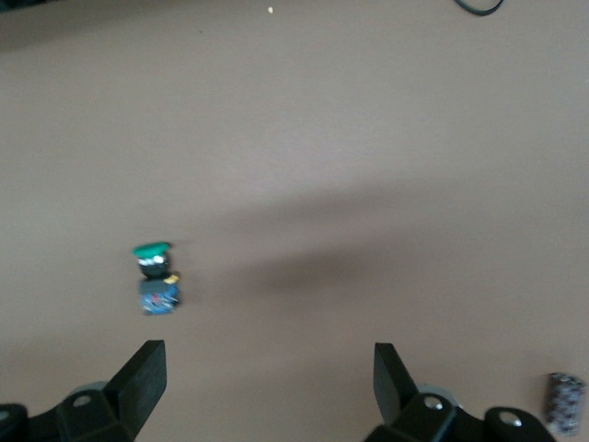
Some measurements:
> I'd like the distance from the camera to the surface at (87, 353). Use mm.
The camera is 439 mm from the surface at (87, 353).
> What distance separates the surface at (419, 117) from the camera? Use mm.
I'd estimate 394 mm.
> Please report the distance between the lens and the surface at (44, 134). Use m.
Looks like 0.407 m.
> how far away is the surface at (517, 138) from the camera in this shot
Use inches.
15.5 in or so.
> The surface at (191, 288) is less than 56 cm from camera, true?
Yes.
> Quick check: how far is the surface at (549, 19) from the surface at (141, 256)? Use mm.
approx 509 mm
